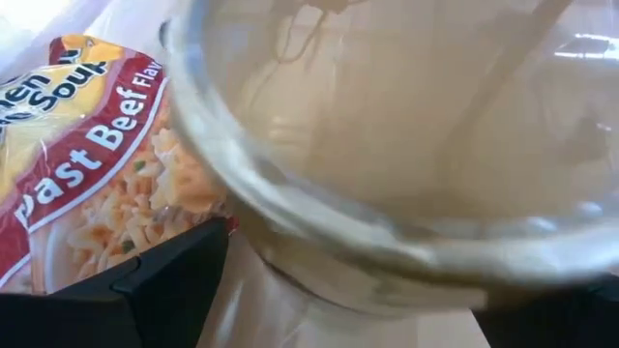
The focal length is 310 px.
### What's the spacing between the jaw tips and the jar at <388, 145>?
Around 0.074 m to the jar at <388, 145>.

